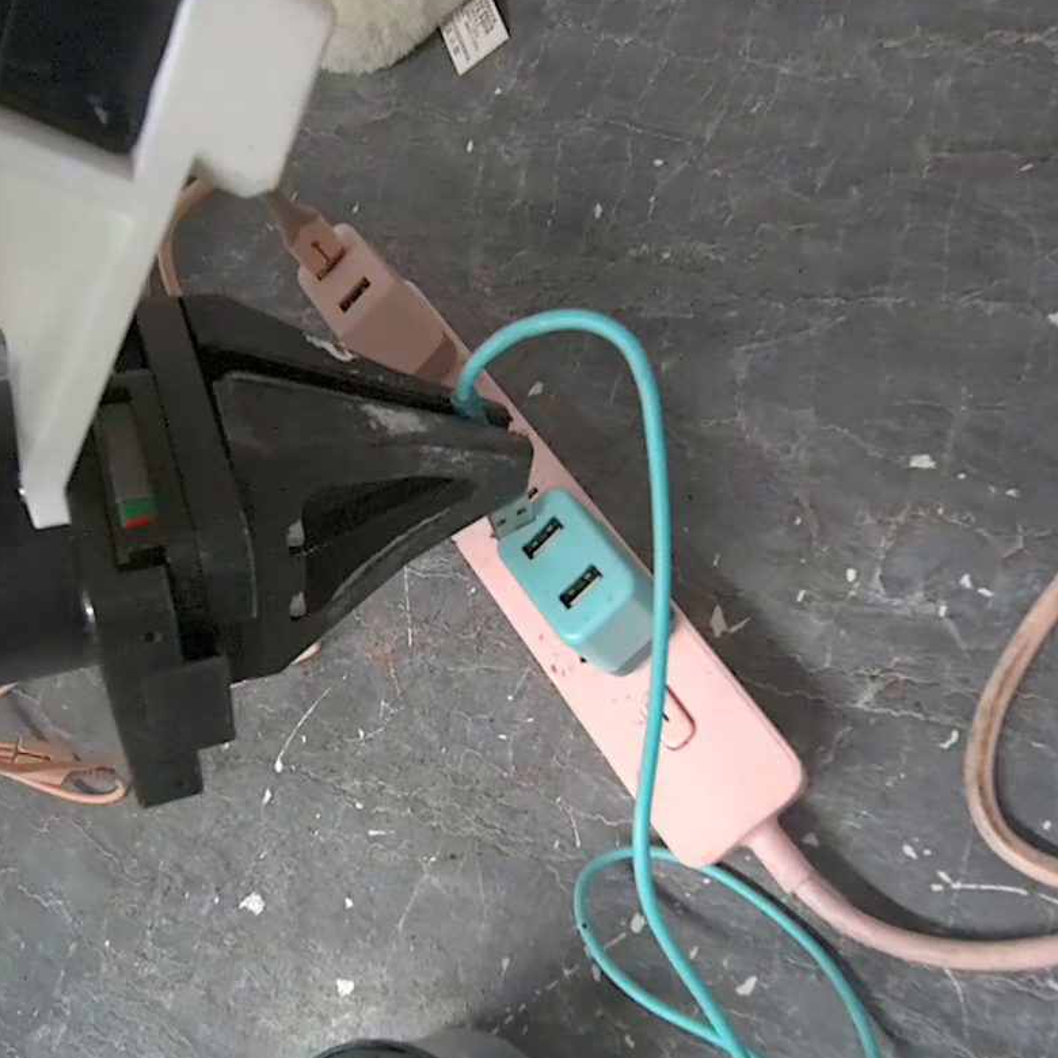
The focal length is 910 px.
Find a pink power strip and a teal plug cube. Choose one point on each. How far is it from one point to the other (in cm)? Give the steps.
Pink power strip: pixel (733, 777), depth ≈ 26.1 cm
Teal plug cube: pixel (570, 563), depth ≈ 24.5 cm
Offset in the image plane ≈ 7.4 cm
Depth offset = 26.1 − 24.5 = 1.6 cm
Distance = √(offset in the image plane² + depth offset²) = √(7.4² + 1.6²) = 7.6 cm
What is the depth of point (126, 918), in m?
0.385
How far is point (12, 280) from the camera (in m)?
0.138
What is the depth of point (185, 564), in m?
0.167
